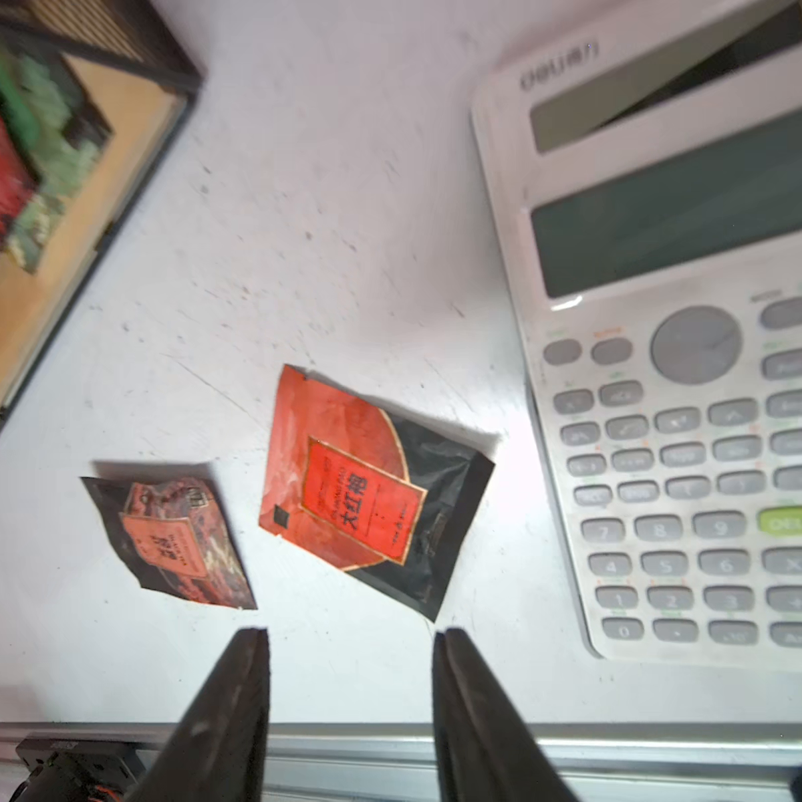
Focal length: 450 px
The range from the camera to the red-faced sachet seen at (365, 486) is 17.9 centimetres.
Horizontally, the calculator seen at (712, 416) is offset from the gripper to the right.
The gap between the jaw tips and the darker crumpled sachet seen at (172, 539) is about 17.3 centimetres.
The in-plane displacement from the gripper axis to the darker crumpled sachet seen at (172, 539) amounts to 10.0 centimetres left and 7.8 centimetres down.
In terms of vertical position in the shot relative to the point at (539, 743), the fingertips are further up.
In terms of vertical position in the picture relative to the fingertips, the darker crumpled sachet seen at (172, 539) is further up.
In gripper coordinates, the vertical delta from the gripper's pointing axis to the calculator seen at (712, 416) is 3.0 centimetres up.
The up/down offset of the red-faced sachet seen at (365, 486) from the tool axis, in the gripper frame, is 2.1 centimetres down.
